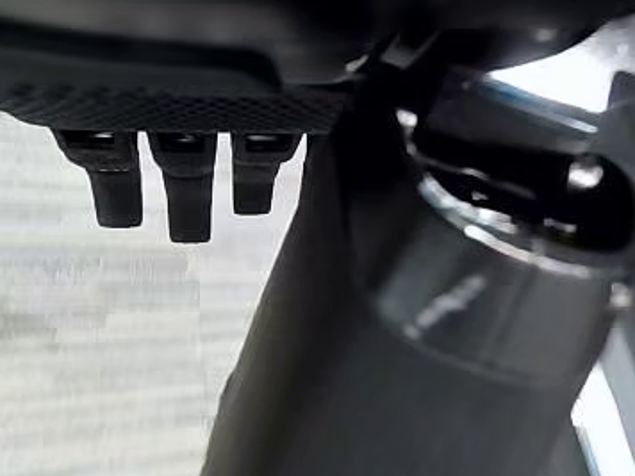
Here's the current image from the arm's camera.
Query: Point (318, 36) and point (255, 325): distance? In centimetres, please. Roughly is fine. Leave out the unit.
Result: 6
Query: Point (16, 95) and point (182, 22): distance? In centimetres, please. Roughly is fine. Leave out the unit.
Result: 3
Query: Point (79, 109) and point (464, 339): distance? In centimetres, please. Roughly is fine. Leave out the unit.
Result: 7
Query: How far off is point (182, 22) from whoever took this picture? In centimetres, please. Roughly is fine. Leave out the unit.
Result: 6
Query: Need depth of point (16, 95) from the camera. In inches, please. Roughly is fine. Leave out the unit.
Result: 3
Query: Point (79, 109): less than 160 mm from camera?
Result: yep
